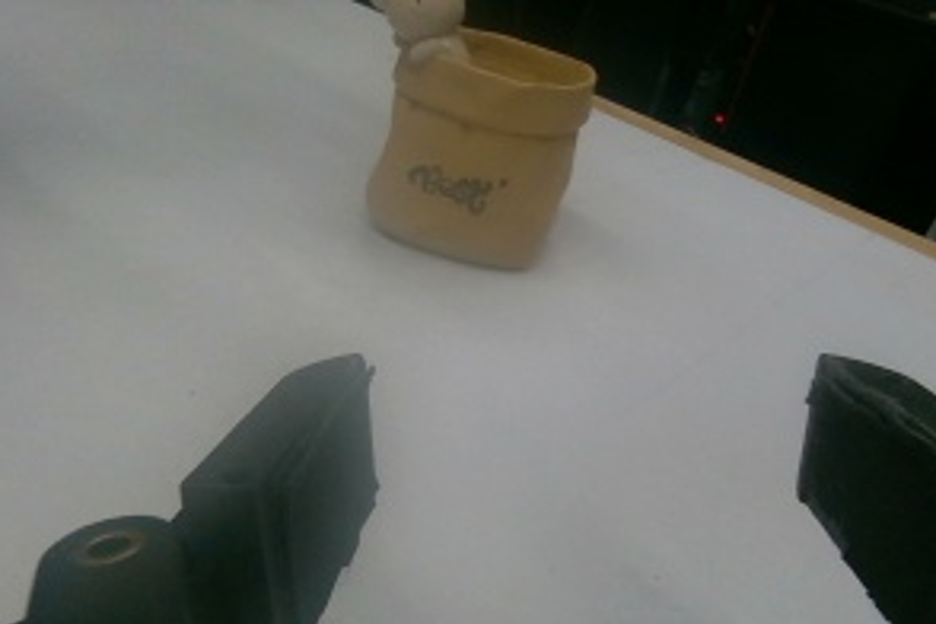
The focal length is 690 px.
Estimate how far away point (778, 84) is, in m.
1.635
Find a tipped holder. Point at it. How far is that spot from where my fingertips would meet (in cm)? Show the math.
Where the fingertips would meet: pixel (588, 421), depth ~ 11.2 cm
Tipped holder: pixel (479, 151), depth ~ 25.9 cm
Ahead = object depth - fingertip depth = 25.9 - 11.2 = 14.7 cm
Right of the fingertips ~ -2.9 cm
Down from the fingertips ~ -9.3 cm
Total distance = sqrt(ahead**2 + right**2 + down**2) = sqrt(14.7**2 + (-2.9)**2 + (-9.3)**2) = 17.6 cm
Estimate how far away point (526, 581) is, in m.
0.170
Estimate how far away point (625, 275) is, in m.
0.310
